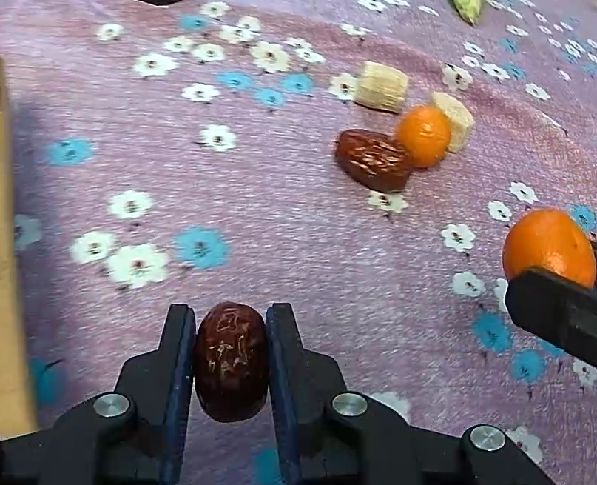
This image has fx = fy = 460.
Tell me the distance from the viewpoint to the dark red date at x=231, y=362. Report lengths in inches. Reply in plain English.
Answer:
4.2 in or so.
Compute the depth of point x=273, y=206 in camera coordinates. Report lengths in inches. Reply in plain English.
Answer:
About 8.9 in from the camera.
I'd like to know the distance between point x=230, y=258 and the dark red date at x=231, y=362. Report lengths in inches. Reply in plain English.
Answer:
My estimate is 4.0 in.
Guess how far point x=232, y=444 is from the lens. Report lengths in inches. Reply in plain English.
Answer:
That's 6.2 in.
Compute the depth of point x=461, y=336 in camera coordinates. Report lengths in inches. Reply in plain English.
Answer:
That's 8.0 in.
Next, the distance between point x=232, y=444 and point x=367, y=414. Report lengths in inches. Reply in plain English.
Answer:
Looks like 3.8 in.
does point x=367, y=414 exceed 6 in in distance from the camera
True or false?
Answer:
false
